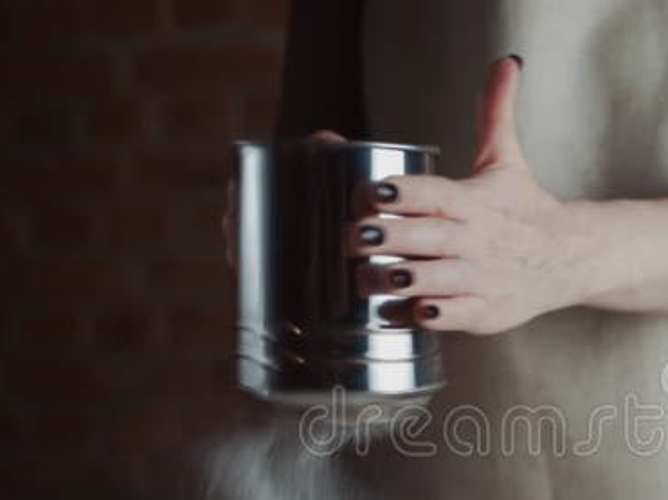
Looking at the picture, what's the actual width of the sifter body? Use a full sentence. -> In reality, the sifter body is 3.5 in wide.
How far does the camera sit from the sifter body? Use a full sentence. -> The image puts the sifter body at a depth of 45.9 in.
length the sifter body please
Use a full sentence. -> The real-world length of the sifter body comes to approximately 5.8 in.
